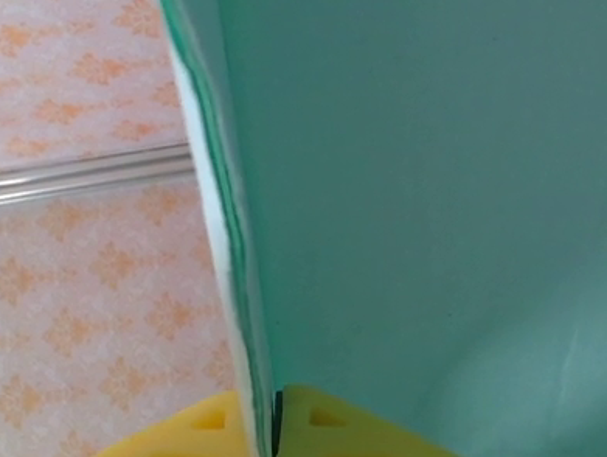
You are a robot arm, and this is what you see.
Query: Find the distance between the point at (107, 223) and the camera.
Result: About 75.8 cm
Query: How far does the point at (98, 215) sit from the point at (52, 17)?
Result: About 33.3 cm
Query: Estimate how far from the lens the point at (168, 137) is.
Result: About 72.8 cm
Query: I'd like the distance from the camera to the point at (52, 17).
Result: About 46.9 cm
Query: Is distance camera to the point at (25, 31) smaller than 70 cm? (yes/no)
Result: Yes
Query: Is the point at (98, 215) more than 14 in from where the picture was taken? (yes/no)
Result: Yes
